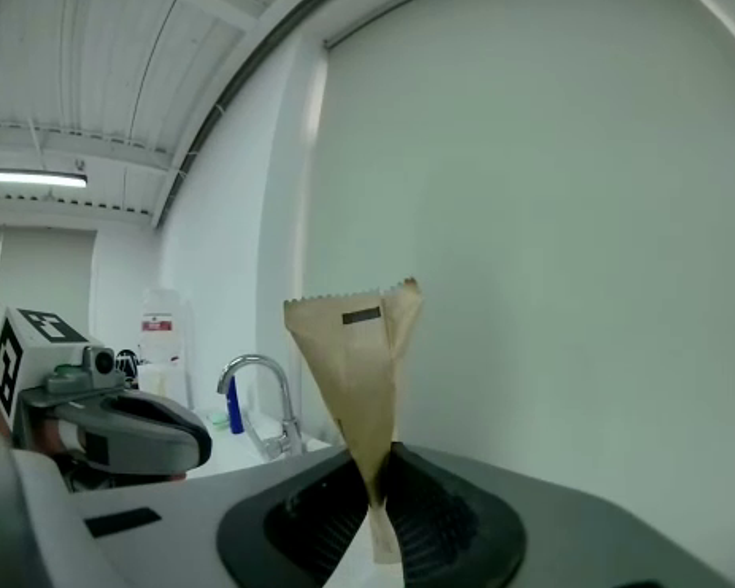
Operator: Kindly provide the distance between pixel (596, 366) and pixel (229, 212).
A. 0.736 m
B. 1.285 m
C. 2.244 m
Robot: B.
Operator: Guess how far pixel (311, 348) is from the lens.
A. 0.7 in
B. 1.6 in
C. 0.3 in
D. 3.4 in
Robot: D.
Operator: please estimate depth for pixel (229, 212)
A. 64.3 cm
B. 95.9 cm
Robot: B.
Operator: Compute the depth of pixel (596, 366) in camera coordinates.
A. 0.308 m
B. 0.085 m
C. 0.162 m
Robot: A.
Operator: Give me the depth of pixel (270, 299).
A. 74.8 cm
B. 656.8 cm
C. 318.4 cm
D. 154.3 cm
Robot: A.
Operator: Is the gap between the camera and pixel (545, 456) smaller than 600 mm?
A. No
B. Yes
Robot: B.
